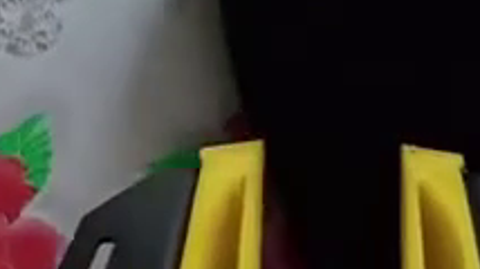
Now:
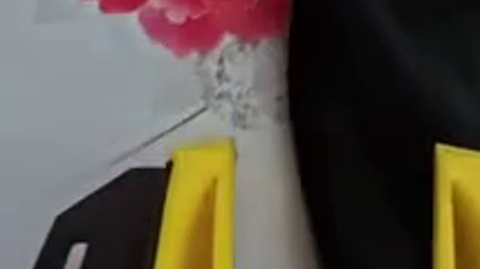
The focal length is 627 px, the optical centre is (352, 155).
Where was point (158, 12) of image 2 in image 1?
out of view
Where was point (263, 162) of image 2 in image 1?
out of view
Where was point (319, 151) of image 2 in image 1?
out of view
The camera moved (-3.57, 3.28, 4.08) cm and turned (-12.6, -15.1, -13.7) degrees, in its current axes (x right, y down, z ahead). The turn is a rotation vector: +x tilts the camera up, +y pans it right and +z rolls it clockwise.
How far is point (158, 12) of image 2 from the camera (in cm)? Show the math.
Match in image 1: out of view, so can't triangulate
Estimated depth ≈ 18.9 cm
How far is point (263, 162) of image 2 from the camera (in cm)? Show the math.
Match in image 1: out of view, so can't triangulate
Estimated depth ≈ 20.2 cm
